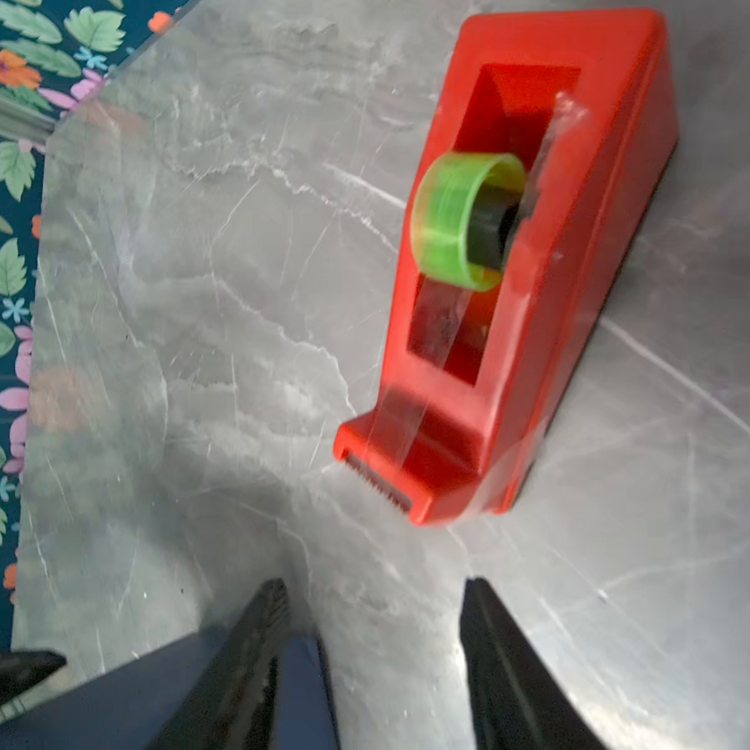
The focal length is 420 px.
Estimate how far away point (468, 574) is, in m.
0.192
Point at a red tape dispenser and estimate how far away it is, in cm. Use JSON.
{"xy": [556, 319], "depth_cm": 13.3}
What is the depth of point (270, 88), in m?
0.299
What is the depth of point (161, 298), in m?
0.379
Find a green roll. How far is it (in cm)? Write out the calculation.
Location: (459, 220)
Endpoints: (414, 200), (515, 229)
Span in pixels = sqrt((515 - 414)^2 + (229 - 200)^2) = 105 px
Physical span: about 3.0 cm
Distance = focal length * physical span / span in pixels = 420 * 3.0 / 105 = 12.0 cm
